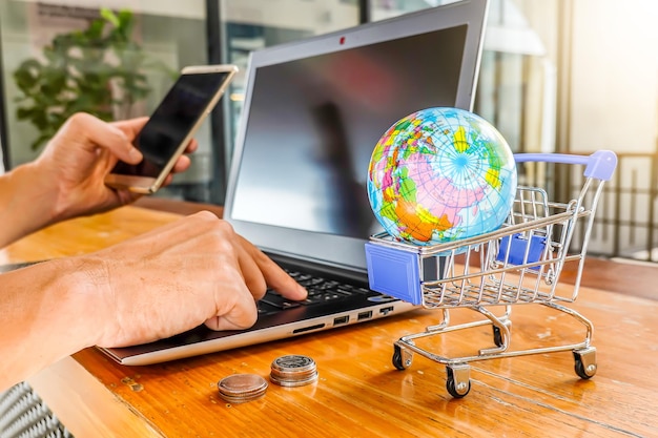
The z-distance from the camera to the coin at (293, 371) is 18.0 inches.
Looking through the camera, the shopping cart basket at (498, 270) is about 16.8 inches away.
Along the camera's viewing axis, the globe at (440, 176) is 16.6 inches out.
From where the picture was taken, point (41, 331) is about 18.0 inches away.
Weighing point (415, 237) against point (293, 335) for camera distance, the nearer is point (415, 237).
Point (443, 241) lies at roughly 16.8 inches from the camera.
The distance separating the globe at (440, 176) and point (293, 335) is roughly 5.6 inches.
